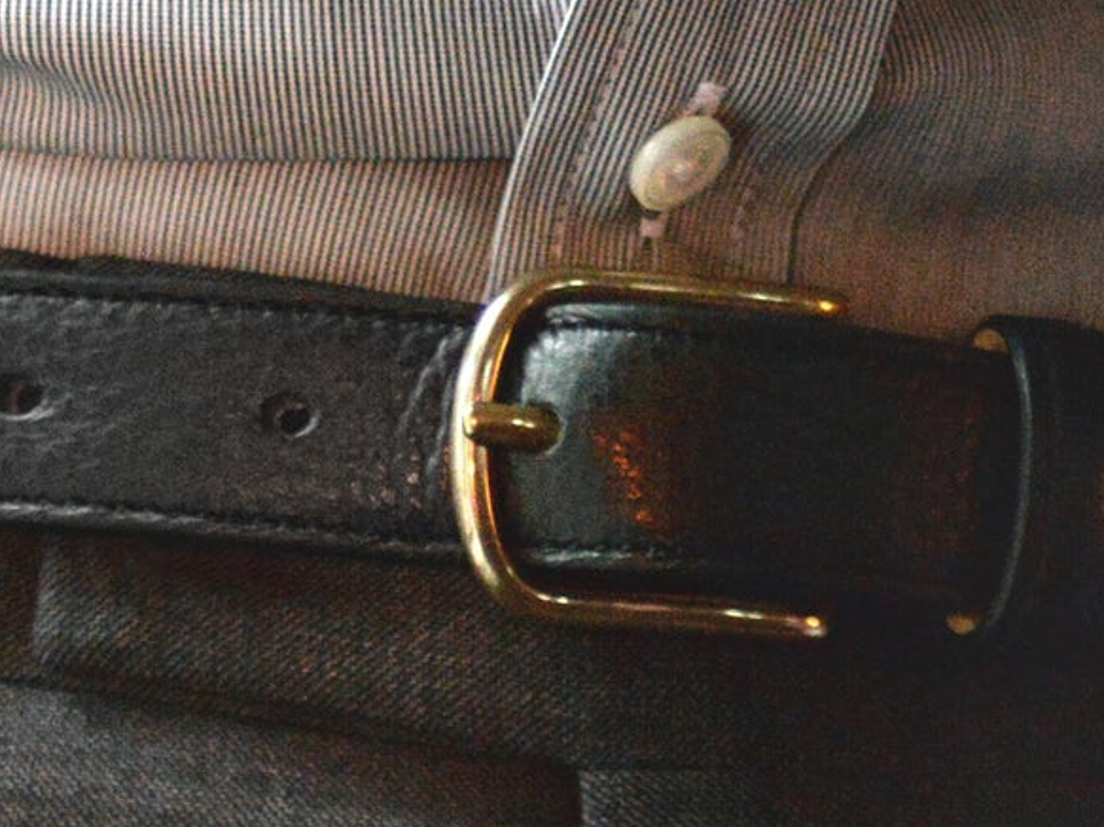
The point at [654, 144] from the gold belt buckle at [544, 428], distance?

~1.3 inches

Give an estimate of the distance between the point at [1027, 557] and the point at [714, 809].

~1.6 inches

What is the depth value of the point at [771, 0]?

~13.8 inches

